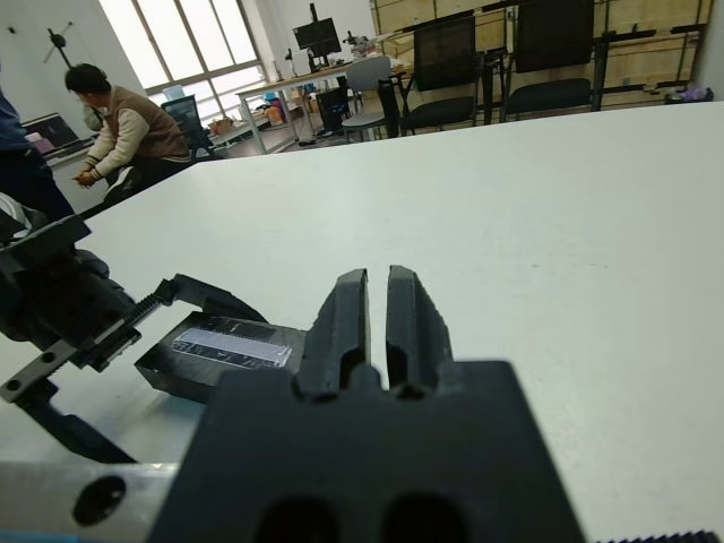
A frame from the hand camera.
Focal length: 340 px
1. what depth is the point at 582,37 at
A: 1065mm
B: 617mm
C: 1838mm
C
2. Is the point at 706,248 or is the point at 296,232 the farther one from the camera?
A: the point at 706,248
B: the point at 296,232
B
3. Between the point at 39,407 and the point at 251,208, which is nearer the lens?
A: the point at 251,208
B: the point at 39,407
B
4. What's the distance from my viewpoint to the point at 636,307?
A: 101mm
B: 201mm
B
